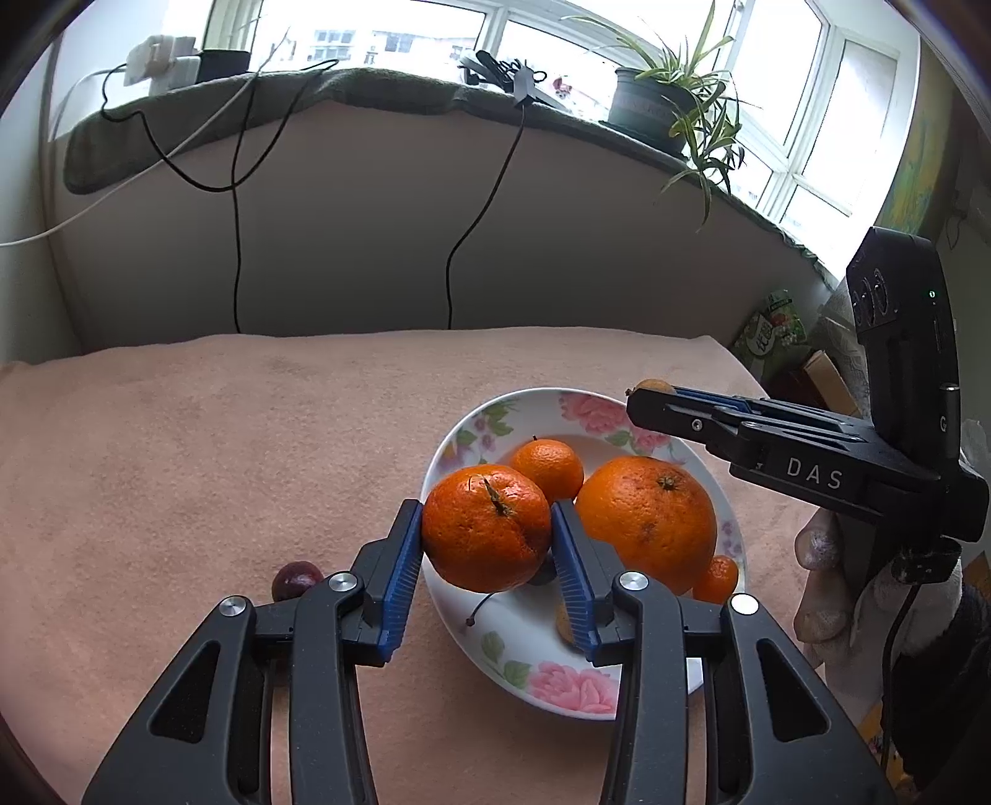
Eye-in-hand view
Input: How wide do my fingers need to spread to hold the wrinkled tangerine?
a) 38 mm
b) 26 mm
c) 54 mm
d) 78 mm
Output: a) 38 mm
Input: what depth is the wrinkled tangerine at
a) 101 mm
b) 190 mm
Output: a) 101 mm
Input: Quick one: depth of the floral plate?
a) 578 mm
b) 200 mm
c) 118 mm
d) 340 mm
Output: c) 118 mm
Input: Does the pink-covered counter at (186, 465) or the dark red fruit sit farther from the camera?
a) the dark red fruit
b) the pink-covered counter
Output: b) the pink-covered counter
